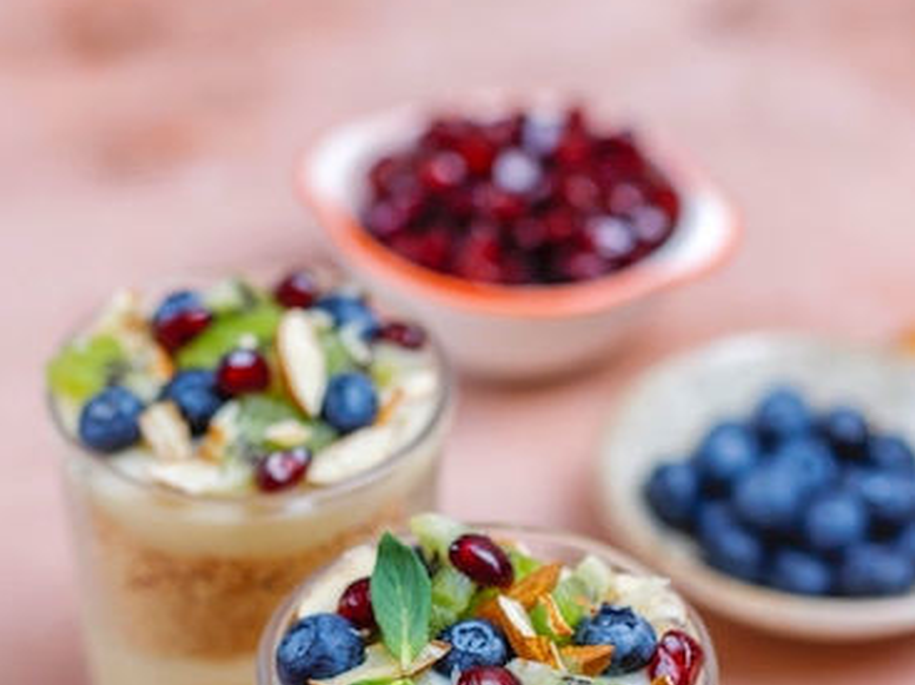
Prompt: The bowl of pomegranate seeds at [514, 227] — depth?
Response: Approx. 28.0 inches.

Prompt: Depth to the surface at [13, 357], please.
Response: Approx. 28.6 inches.

Prompt: How much more depth does the surface at [108, 347] have than the surface at [290, 681]?
Response: Approx. 3.0 inches.

Prompt: How far back from the lens is the surface at [913, 330]?
Response: Approx. 29.4 inches.

Prompt: Between the bowl of pomegranate seeds at [514, 227] and the surface at [13, 357], what's the distance?
Response: Approx. 5.2 inches.

